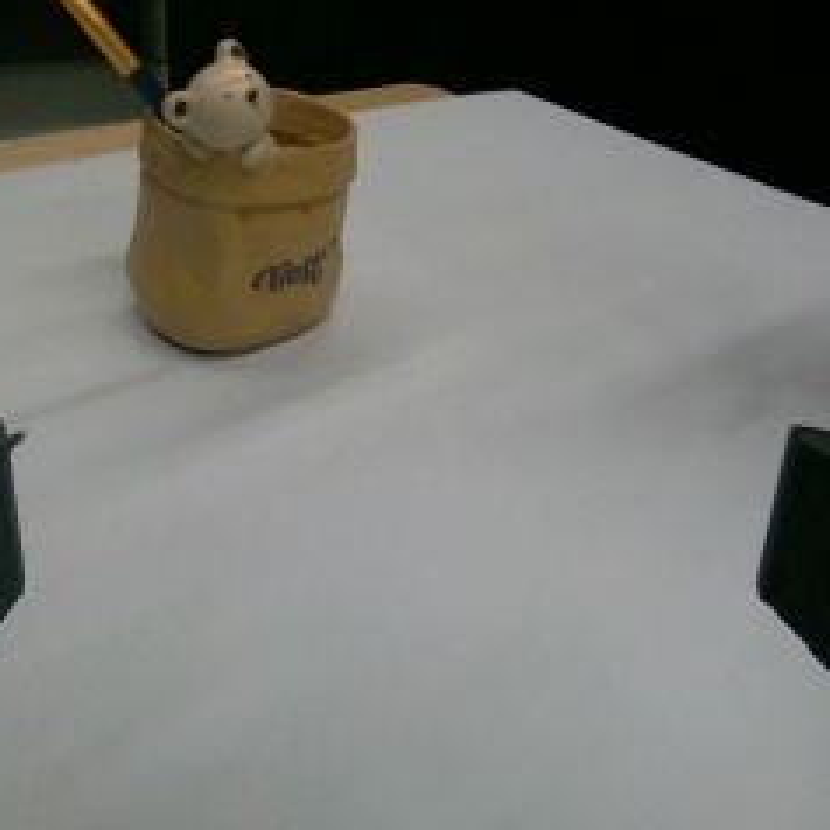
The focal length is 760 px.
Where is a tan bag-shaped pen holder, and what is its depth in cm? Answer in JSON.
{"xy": [236, 236], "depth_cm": 25.5}
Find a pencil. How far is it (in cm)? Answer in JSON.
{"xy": [103, 33], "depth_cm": 23.6}
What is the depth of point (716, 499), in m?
0.255
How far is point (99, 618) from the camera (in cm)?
19.1
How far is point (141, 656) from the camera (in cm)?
18.4
